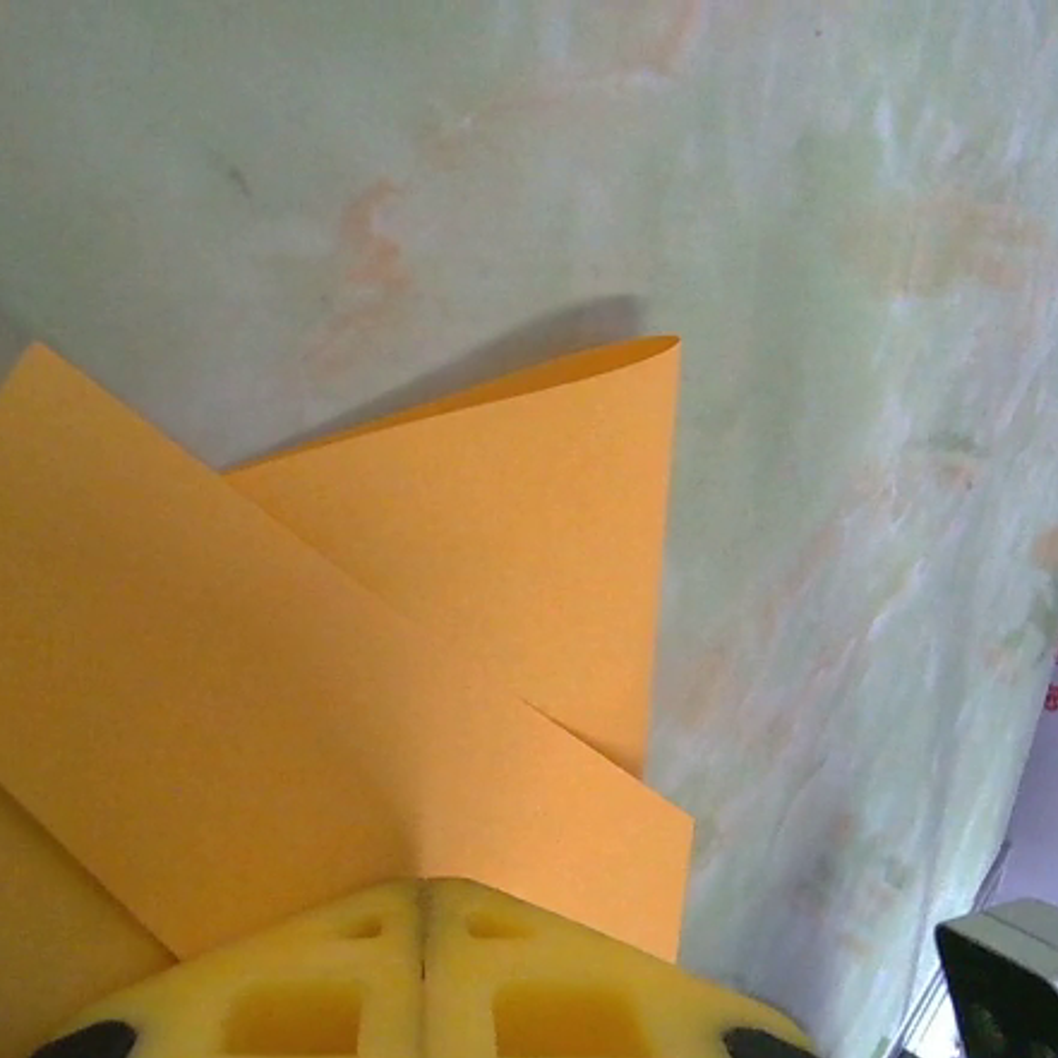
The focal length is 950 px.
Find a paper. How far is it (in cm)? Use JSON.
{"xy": [250, 744], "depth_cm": 7.3}
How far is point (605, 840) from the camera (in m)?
0.120
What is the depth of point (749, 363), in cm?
12.4
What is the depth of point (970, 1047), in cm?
21.4
